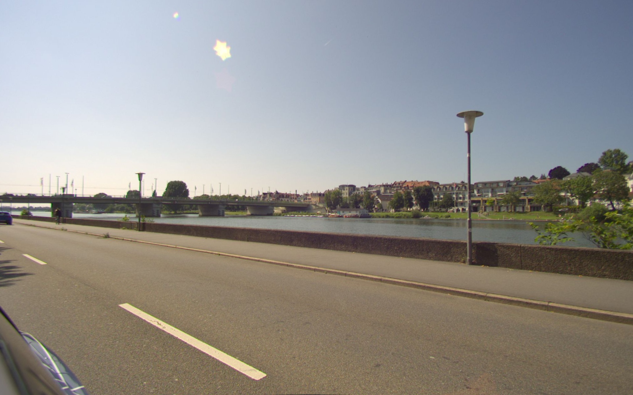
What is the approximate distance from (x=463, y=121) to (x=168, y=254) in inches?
408

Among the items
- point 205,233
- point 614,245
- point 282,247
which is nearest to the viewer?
point 614,245

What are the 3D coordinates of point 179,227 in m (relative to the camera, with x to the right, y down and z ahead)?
(-7.62, 1.75, 19.04)

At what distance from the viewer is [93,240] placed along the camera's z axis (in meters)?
17.8

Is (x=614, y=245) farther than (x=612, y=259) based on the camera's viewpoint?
Yes

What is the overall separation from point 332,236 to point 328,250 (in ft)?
1.68

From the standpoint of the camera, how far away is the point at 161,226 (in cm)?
2054

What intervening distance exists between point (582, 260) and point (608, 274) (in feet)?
1.59

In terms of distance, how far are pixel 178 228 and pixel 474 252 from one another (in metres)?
16.1

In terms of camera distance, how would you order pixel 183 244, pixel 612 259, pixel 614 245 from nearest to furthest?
1. pixel 612 259
2. pixel 614 245
3. pixel 183 244

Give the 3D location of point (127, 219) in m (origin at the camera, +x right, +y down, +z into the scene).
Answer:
(-15.16, 1.87, 27.11)

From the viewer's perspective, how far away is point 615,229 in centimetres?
710

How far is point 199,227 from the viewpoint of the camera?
58.0ft

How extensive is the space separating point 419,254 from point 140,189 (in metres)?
20.2

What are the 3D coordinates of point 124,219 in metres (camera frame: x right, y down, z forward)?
(-15.34, 1.83, 27.00)

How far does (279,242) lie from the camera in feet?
44.2

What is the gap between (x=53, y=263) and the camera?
893 cm

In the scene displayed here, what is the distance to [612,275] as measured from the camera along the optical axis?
686 cm

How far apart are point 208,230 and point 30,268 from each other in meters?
9.02

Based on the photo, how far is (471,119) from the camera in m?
8.60

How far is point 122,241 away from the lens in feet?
56.2

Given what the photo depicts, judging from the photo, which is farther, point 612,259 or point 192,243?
point 192,243

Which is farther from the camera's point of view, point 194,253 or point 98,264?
point 194,253
